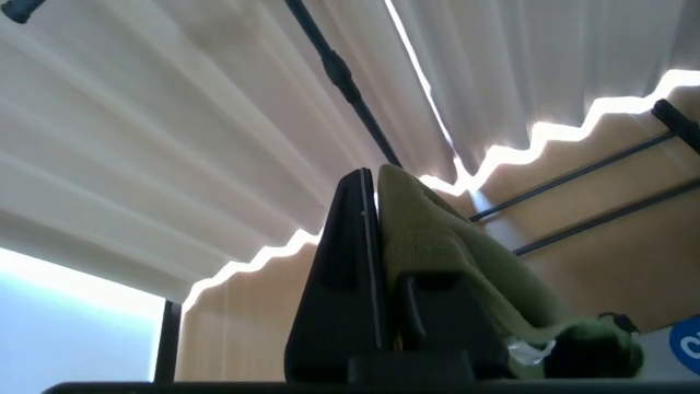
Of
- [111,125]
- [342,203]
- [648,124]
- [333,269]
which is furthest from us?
[648,124]

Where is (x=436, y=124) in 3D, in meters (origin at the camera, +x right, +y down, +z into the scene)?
(0.262, -0.213, 1.051)

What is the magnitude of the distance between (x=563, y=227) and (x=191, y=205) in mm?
1177

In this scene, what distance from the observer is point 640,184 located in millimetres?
1023

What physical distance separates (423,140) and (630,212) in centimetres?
61.3

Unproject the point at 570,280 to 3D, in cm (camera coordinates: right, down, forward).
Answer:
(62.6, 23.5, 100.2)

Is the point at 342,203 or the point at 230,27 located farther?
the point at 230,27

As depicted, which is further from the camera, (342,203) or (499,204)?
(499,204)

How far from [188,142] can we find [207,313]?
91.4 centimetres

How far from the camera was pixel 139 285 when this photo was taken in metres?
1.442

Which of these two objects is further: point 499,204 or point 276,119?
point 499,204

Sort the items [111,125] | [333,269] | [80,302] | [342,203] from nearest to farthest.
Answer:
[333,269], [342,203], [111,125], [80,302]

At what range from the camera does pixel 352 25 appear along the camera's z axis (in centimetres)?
79.5

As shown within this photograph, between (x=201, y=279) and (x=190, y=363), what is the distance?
355 mm

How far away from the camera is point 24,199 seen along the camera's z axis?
41.09 inches

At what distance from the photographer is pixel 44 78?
769 millimetres

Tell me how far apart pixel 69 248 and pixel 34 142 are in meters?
0.479

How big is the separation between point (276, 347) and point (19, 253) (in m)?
0.897

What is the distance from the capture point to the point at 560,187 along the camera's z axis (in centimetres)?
112.2

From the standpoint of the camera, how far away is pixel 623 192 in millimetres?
1034

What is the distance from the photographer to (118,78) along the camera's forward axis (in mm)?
796

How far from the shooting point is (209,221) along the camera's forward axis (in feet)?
4.256

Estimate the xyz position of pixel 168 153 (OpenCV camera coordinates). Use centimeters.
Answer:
(-49.8, -12.1, 100.1)
